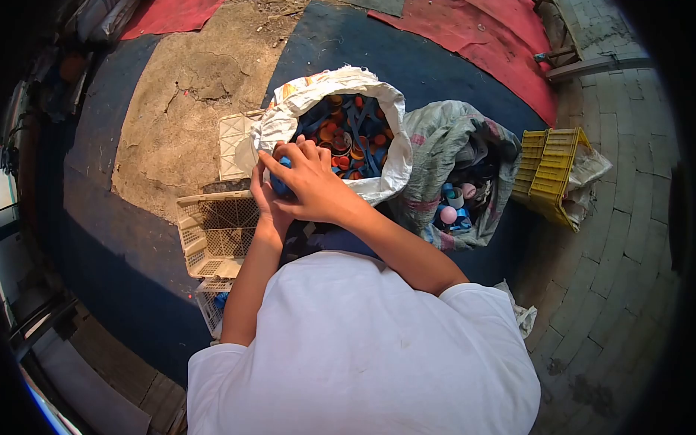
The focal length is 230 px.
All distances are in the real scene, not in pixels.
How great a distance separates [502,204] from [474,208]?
128 millimetres

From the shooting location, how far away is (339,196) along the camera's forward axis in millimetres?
329

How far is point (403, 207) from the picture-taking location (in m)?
0.732

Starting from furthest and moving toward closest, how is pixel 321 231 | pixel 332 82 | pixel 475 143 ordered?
pixel 475 143 → pixel 321 231 → pixel 332 82

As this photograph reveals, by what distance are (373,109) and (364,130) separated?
0.065 meters

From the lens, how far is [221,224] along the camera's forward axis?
949 mm

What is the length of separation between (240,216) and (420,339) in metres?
0.940

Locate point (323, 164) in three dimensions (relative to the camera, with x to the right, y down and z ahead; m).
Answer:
(-0.038, -0.084, 0.356)

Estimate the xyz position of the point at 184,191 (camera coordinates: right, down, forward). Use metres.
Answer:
(-1.136, -0.187, 1.288)

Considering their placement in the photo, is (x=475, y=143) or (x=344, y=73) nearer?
(x=344, y=73)

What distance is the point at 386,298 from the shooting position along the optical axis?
0.271m

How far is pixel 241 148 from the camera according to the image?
0.471m

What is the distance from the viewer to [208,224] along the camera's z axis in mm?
947

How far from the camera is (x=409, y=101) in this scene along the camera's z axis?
4.379ft

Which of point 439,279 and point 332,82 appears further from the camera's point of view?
point 332,82

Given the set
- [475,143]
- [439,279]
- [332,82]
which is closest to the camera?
[439,279]

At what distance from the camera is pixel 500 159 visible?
73.1cm

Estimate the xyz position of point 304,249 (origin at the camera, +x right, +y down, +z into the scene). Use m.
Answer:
(-0.095, 0.070, 0.492)

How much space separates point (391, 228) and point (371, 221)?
3.3 centimetres

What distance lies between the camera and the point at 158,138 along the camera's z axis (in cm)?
116.7

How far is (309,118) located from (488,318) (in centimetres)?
56.0

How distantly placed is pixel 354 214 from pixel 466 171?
26.17 inches
